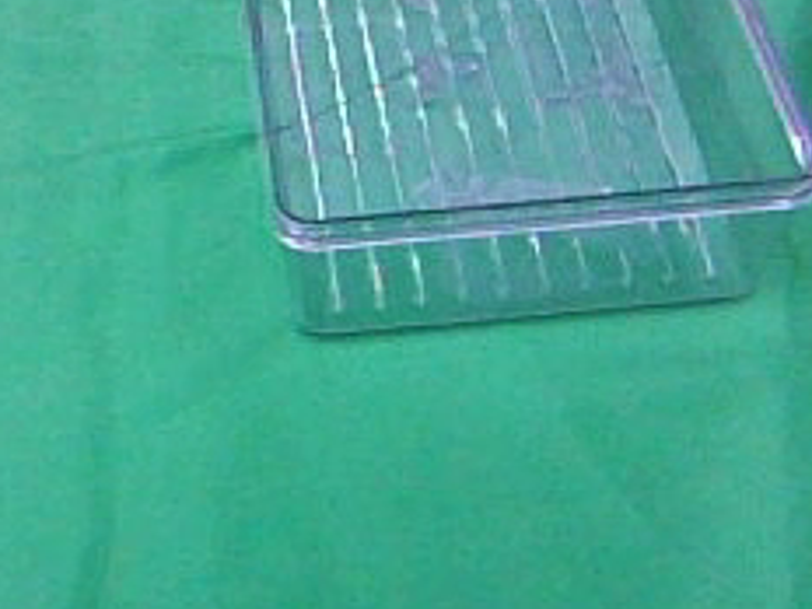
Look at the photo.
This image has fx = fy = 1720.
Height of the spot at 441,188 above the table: 0.0 cm.
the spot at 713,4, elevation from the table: 3.6 cm.
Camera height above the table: 35.8 cm.
